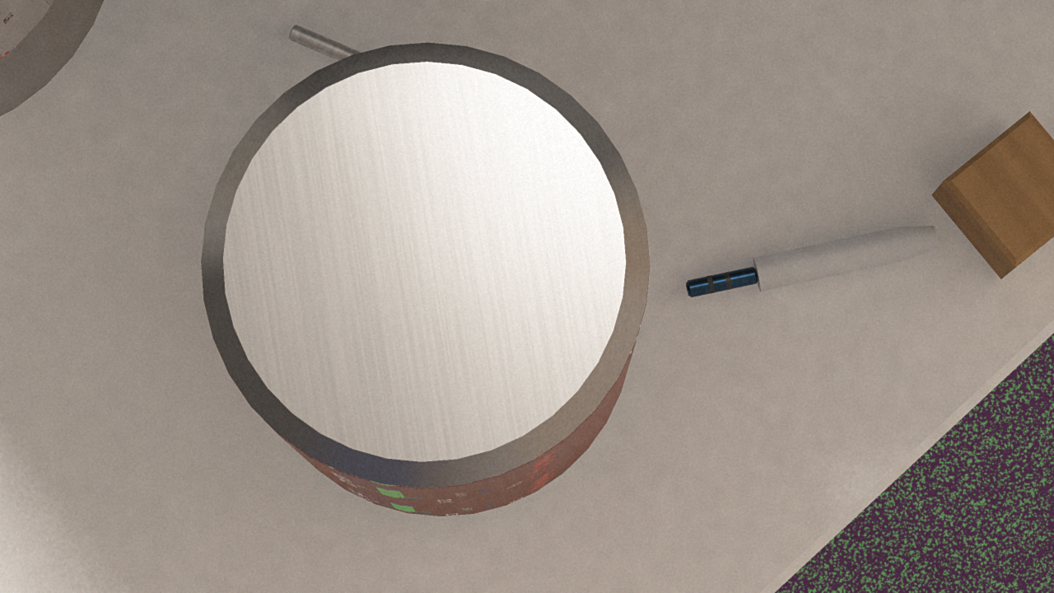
camera-to-point at x=938, y=509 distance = 1512 millimetres.
closest between the can located at x=428, y=276 and the point at x=545, y=71 = The can located at x=428, y=276.
front-most of the point at x=574, y=321, the block located at x=1005, y=195 = The point at x=574, y=321.
how much farther the point at x=81, y=2 is than the point at x=541, y=147 = 96 millimetres.
deeper of the point at x=567, y=357 and the point at x=791, y=123 = The point at x=791, y=123.
line length the point at x=541, y=147 to the can located at x=428, y=276 = 28 millimetres.
